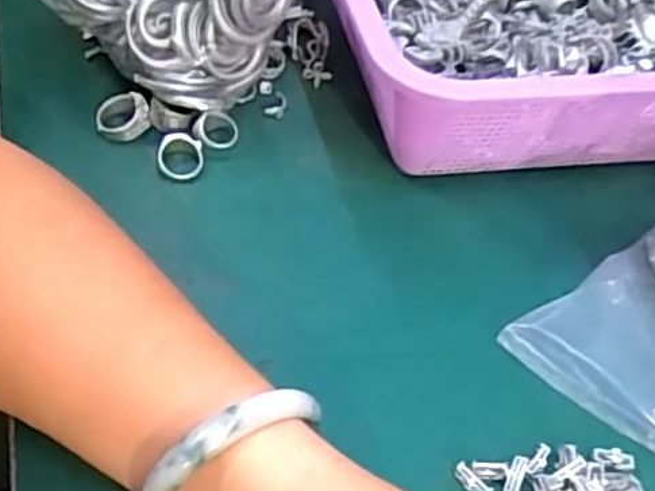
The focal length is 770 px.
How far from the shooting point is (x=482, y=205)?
0.412 m

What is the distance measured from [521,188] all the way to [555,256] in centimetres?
5.3

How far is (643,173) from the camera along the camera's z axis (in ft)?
1.515

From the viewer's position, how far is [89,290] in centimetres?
25.5

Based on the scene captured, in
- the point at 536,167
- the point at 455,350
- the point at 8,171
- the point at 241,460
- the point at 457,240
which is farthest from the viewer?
the point at 536,167

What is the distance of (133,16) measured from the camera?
1.279ft

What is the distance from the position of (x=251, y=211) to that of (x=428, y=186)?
96mm

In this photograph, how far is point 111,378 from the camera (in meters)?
0.241

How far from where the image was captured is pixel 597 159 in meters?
0.440

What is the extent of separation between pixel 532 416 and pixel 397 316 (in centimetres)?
7.3

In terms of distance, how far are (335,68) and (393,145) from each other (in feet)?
0.267

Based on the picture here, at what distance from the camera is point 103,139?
0.405m

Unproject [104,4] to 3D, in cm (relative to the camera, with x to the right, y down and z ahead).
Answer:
(-11.4, -12.1, 39.7)

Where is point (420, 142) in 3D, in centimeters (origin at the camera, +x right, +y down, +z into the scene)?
(4.3, -4.9, 38.7)

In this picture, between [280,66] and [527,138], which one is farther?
[280,66]

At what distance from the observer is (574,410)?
1.128 ft

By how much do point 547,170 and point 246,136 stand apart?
163 millimetres

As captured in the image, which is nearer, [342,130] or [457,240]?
[457,240]

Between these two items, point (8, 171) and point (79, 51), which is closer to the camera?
point (8, 171)

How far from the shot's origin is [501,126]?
37.9 centimetres

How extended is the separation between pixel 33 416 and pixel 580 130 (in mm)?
297

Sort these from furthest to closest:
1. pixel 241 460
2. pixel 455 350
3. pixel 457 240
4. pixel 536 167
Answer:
pixel 536 167, pixel 457 240, pixel 455 350, pixel 241 460

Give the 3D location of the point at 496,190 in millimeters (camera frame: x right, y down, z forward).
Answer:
(87, -27, 423)
